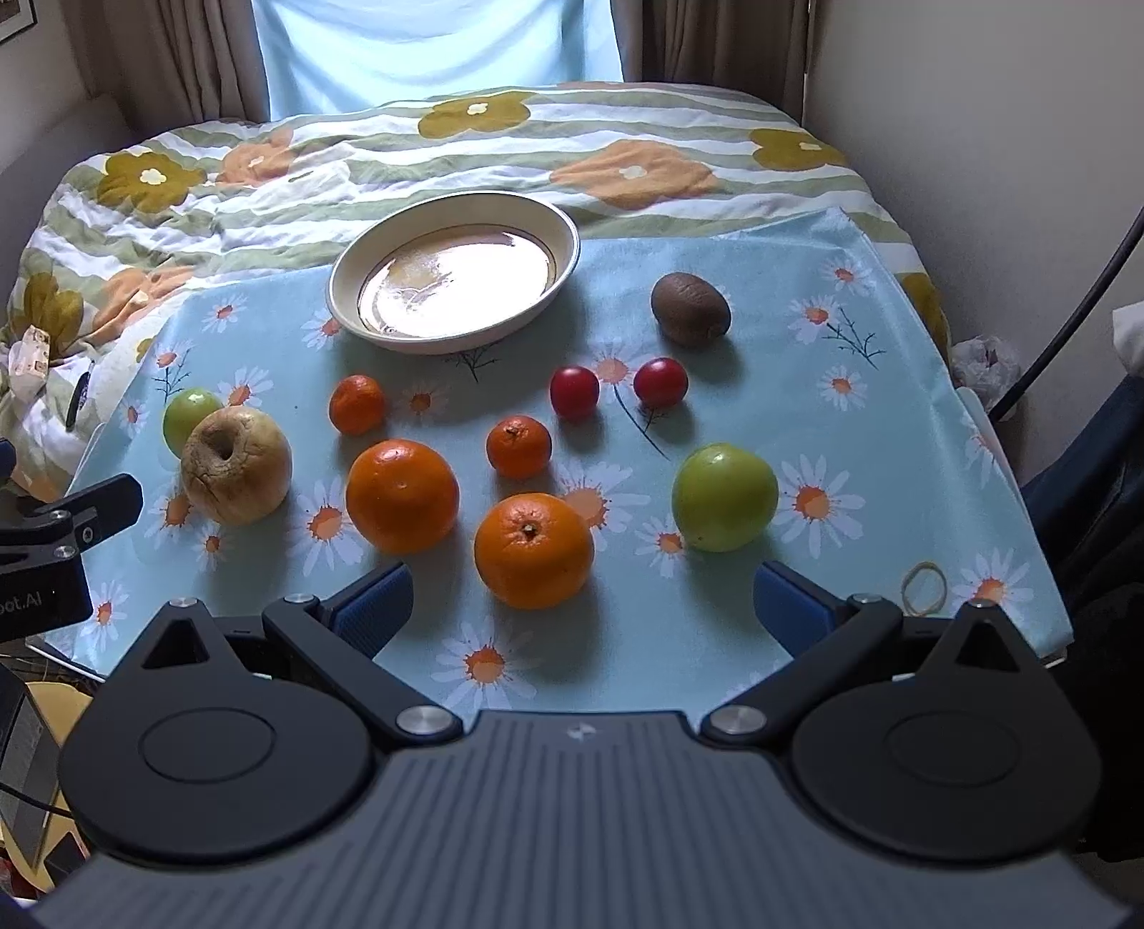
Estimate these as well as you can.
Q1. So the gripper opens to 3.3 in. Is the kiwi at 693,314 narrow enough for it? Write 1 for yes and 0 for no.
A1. 1

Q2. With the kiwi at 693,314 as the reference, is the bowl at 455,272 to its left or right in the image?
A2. Left

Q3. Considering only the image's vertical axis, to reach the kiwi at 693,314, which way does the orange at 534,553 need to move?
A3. Up

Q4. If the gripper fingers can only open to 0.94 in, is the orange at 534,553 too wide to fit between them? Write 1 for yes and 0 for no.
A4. 1

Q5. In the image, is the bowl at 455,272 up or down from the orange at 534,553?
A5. Up

